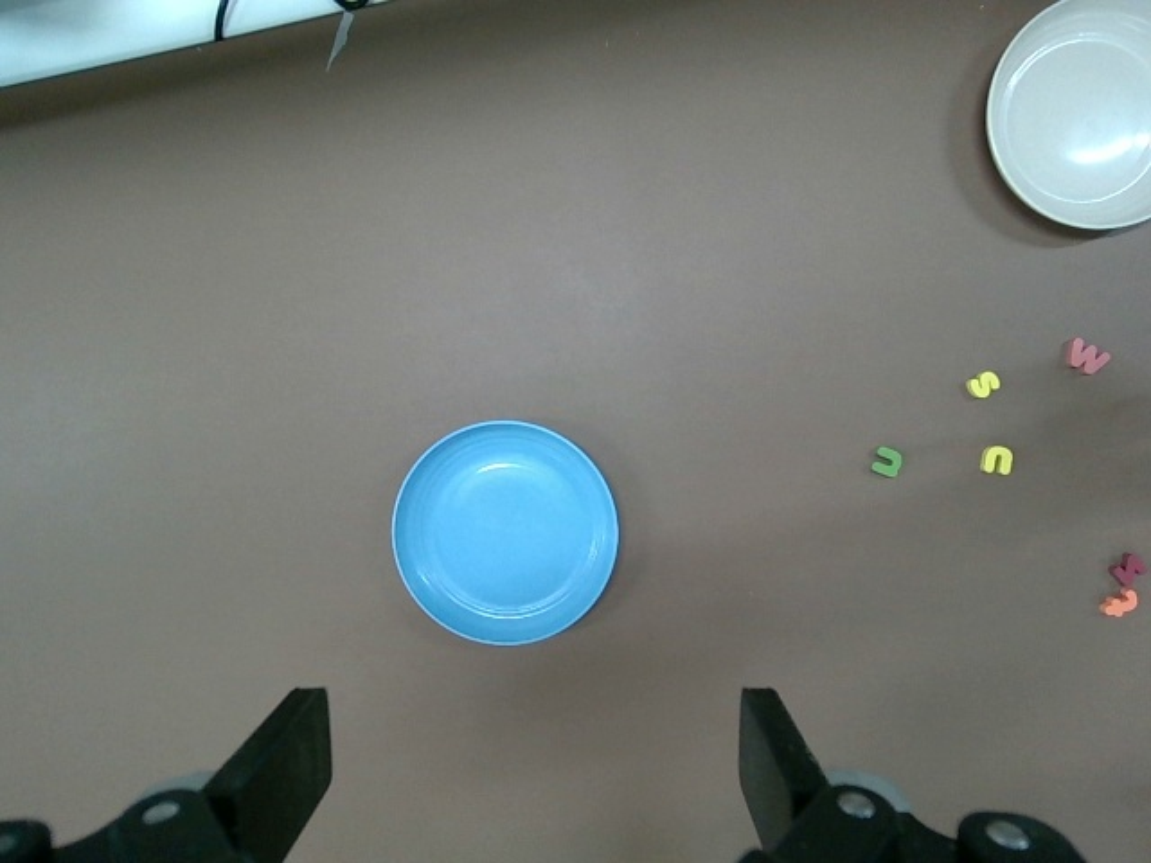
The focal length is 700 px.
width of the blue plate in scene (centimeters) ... 19.7
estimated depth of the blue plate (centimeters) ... 62.3
